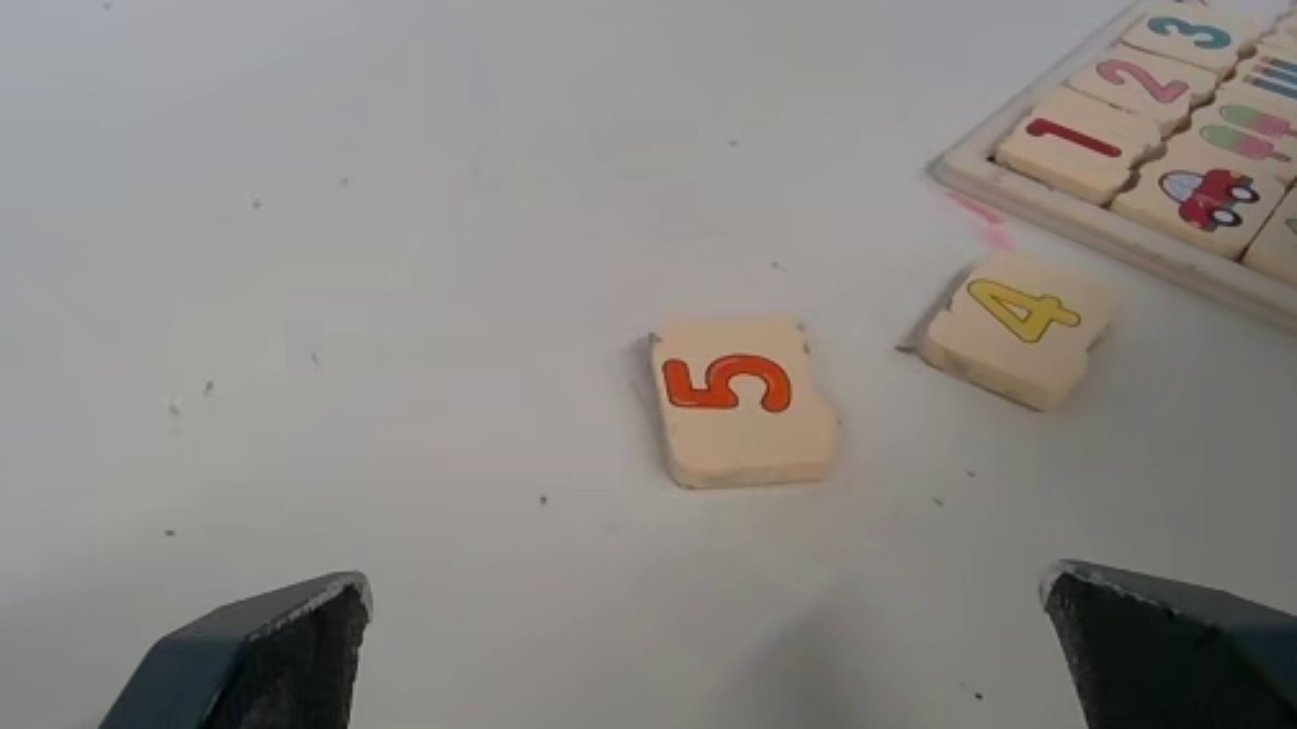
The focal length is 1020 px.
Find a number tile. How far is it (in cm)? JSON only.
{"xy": [750, 418], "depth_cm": 16.5}
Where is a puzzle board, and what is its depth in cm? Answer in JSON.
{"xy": [1236, 137], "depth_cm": 23.4}
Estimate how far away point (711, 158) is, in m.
0.226
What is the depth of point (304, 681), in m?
0.084
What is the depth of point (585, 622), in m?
0.141
